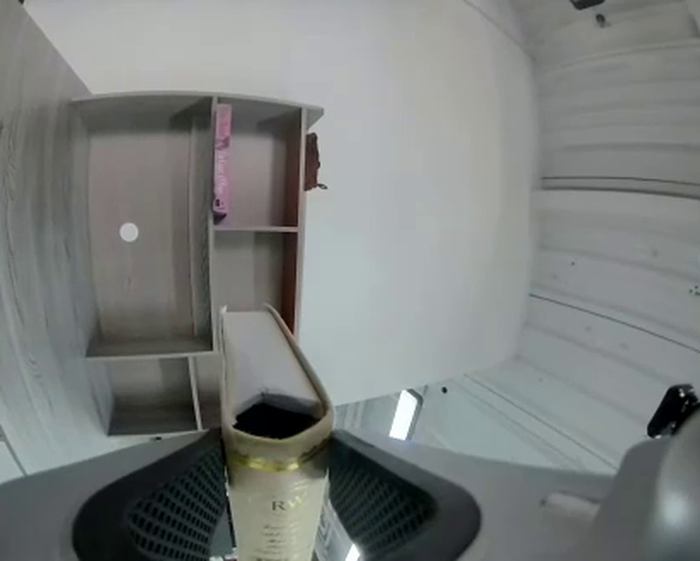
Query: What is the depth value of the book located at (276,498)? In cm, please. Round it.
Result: Depth: 8 centimetres.
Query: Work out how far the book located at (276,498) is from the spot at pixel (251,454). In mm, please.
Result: Around 27 millimetres, point to point.
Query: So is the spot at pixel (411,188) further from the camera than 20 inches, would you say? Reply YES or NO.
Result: YES
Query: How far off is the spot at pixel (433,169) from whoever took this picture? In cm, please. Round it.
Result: Estimated at 100 centimetres.
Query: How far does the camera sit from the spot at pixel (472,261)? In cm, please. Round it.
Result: Estimated at 123 centimetres.
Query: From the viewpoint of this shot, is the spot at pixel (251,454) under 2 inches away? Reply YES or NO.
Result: NO
